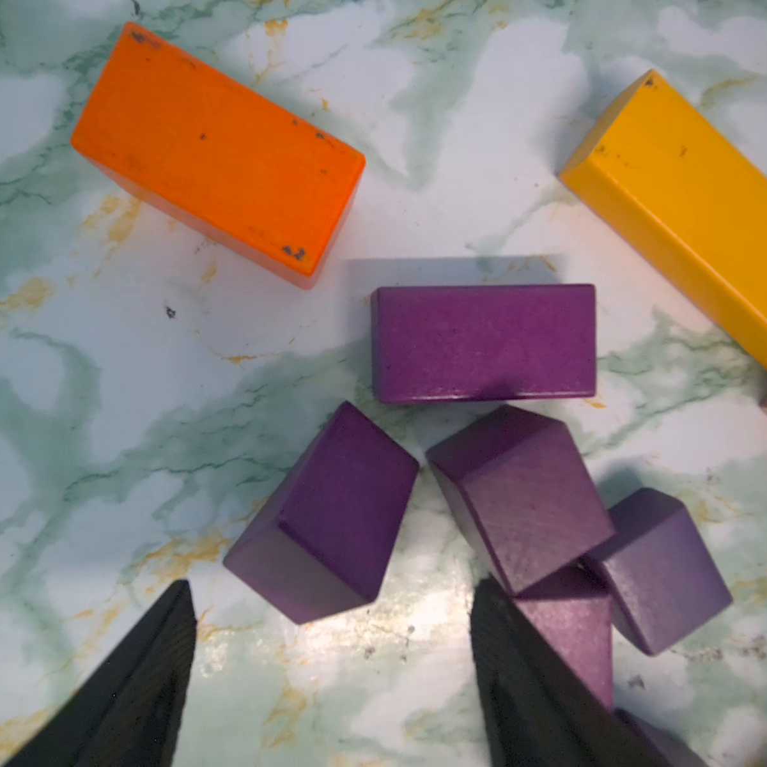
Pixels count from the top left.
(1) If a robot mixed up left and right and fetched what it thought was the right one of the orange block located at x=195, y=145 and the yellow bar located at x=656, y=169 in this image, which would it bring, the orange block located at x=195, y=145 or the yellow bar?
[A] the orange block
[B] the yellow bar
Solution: [A] the orange block
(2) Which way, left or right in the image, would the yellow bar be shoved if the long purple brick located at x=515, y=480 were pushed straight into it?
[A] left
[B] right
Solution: [B] right
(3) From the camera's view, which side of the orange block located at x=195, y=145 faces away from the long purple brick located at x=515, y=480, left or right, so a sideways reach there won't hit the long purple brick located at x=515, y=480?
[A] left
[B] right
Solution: [A] left
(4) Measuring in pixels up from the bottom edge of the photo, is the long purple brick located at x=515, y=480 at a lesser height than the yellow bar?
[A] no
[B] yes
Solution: [B] yes
